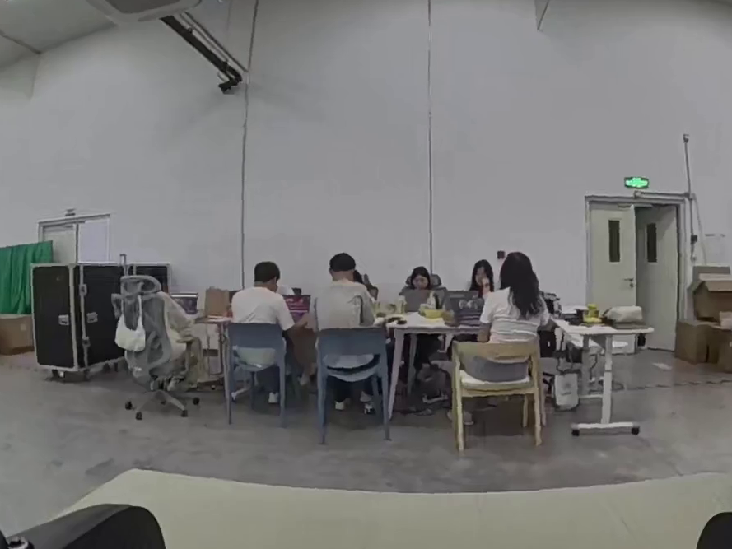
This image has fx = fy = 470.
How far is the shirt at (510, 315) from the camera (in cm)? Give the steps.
Real size ≈ 42.0 cm
Endpoints: (481, 315), (547, 315)
Size in the image = 547 − 481 = 66 px
Distance = focal length × real size / size in the image = 470 × 42.0 / 66 = 299.1 cm
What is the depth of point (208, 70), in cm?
598.3
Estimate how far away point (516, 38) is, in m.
5.915
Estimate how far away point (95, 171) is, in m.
6.068
